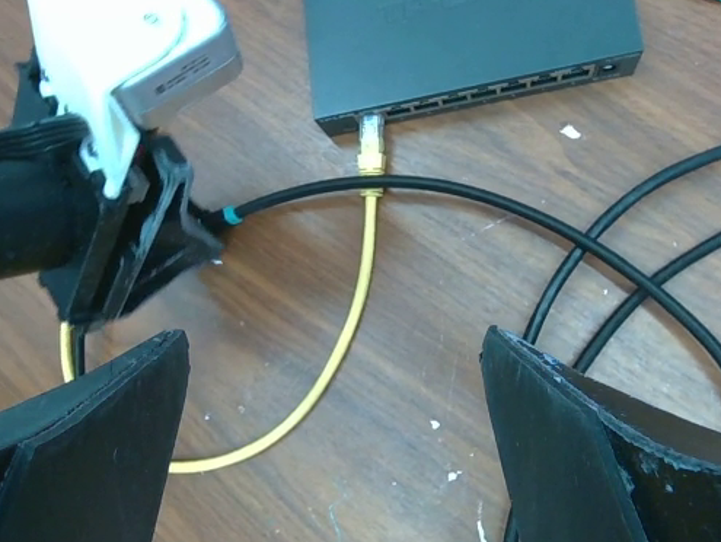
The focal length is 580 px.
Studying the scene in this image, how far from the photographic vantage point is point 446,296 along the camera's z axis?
0.964 feet

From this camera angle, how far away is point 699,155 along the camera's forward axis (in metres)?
0.261

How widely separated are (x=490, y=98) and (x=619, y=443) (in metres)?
0.243

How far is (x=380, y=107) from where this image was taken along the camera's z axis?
0.291 meters

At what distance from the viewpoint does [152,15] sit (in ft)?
0.551

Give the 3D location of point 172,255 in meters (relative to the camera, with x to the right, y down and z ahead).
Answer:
(-0.094, -0.008, 0.283)

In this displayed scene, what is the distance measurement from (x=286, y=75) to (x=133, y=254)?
0.155m

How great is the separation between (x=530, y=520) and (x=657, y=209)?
8.28 inches

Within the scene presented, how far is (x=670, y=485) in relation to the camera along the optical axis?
6.5 cm

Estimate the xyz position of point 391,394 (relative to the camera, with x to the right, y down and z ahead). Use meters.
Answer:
(0.015, 0.063, 0.294)

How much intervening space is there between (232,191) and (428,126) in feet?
0.389

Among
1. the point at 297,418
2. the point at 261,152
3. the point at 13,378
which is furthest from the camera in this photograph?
the point at 13,378

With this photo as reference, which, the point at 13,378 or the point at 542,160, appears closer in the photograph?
the point at 542,160

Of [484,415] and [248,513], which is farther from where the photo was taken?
[248,513]

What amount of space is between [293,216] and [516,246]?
12.1cm

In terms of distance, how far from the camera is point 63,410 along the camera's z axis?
0.290 feet

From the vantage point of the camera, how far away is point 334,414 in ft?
0.986

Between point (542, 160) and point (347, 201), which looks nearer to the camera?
point (542, 160)

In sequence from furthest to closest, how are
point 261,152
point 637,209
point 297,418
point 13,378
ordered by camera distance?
point 13,378
point 261,152
point 297,418
point 637,209

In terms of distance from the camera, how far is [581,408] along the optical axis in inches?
3.79

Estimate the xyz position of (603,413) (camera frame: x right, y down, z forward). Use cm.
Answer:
(4.0, 2.3, 9.5)

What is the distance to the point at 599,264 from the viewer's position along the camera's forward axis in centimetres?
27.7

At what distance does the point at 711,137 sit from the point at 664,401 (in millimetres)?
125
